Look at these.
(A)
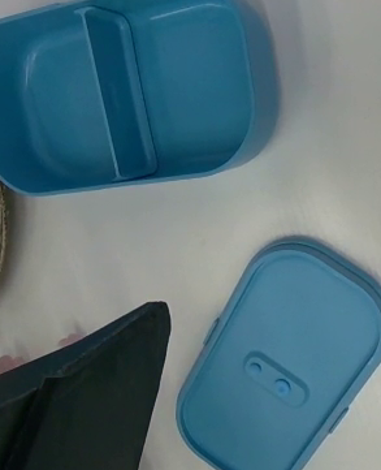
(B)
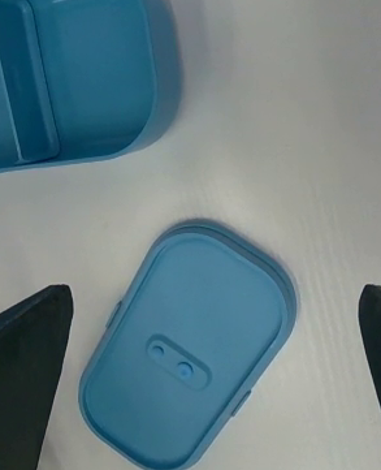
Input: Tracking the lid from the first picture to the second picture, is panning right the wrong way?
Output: yes
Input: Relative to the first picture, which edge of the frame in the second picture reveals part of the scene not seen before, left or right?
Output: right
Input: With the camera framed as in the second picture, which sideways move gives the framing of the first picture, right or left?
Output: left
